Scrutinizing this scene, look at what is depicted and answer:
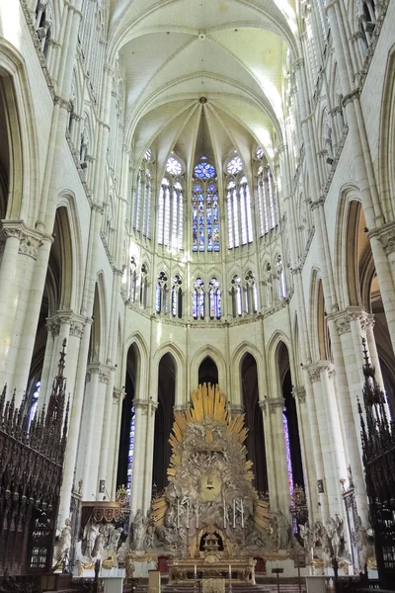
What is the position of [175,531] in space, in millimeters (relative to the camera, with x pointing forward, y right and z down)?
(22500, -937, 9896)

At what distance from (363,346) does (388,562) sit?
17.8 feet

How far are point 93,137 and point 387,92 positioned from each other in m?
11.5

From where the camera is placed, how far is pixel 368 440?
37.2 feet

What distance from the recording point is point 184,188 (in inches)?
1278

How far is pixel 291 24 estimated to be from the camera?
22.6 meters

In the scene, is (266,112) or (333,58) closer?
(333,58)

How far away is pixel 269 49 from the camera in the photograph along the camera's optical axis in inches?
1056

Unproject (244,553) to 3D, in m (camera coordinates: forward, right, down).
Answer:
(21.64, 1.90, 10.44)

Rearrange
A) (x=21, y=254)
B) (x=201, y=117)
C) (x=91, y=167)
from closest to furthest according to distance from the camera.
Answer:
(x=21, y=254) < (x=91, y=167) < (x=201, y=117)

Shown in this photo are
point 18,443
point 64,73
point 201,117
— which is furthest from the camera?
point 201,117

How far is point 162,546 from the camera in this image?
73.2 ft

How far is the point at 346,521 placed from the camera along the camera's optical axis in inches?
652

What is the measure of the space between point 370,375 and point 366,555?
14.3 feet

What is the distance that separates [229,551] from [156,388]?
8142 mm

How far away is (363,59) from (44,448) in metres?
12.6

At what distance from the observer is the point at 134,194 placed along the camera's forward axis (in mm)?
29453

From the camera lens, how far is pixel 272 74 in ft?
89.7

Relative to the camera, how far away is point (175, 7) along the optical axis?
25.1 metres

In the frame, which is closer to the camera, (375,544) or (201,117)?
(375,544)

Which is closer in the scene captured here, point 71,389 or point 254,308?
point 71,389

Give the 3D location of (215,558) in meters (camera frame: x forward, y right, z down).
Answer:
(20.16, 0.69, 9.91)

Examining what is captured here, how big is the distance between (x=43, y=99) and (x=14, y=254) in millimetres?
4535
